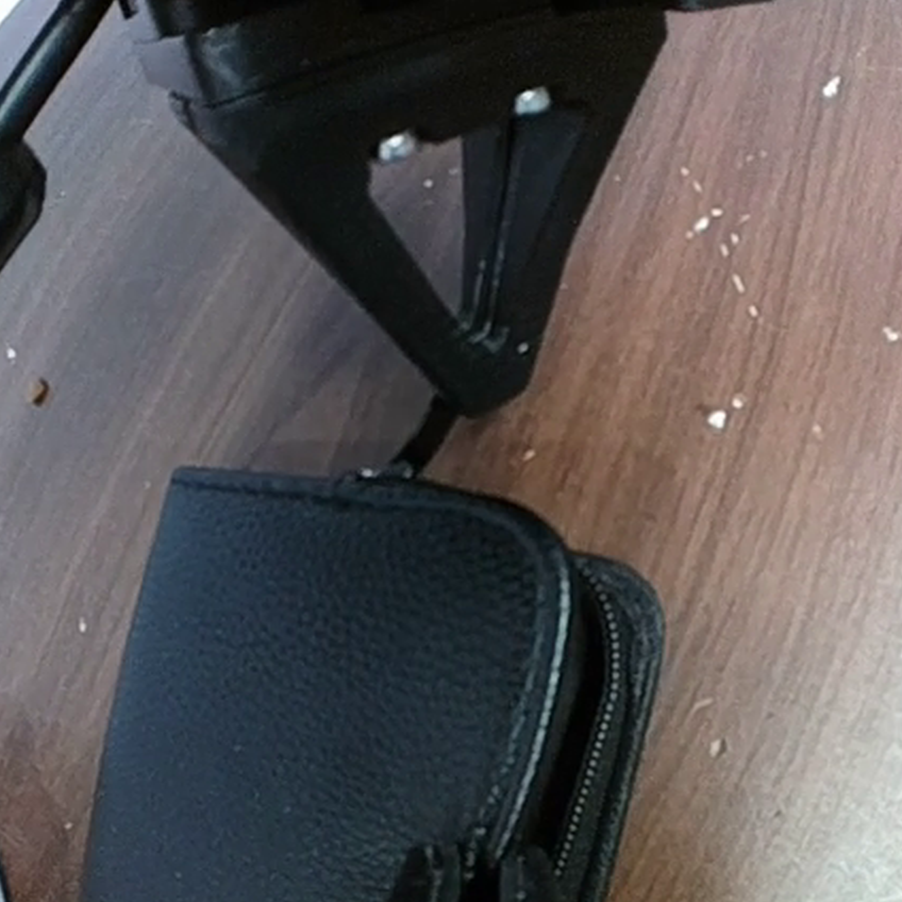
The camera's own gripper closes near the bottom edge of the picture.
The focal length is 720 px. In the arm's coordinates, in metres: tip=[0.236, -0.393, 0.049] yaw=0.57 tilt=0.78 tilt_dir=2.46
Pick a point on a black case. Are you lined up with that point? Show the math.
Black case: pixel (386, 705)
Spot straight below the gripper: (474, 879)
Error right in the image ≈ -0.013 m
Error up in the image ≈ 0.025 m
Image right, in the arm's axes = (cos(yaw), sin(yaw)) = (cos(0.57), sin(0.57)) = (0.842, 0.540)
Image up, in the arm's axes = (-sin(yaw), cos(yaw)) = (-0.540, 0.842)
Move = error right · image right + error up · image up = -0.013 · (0.842, 0.540) + 0.025 · (-0.540, 0.842) = (-0.024, 0.014) m
Goal = tip + move = (0.236, -0.393) + (-0.024, 0.014) = (0.212, -0.379) m
Length of the move = √((-0.024)² + 0.014²) = 0.028 m
Lined up (within 0.02 m)? 0.028 ≥ 0.02, so no
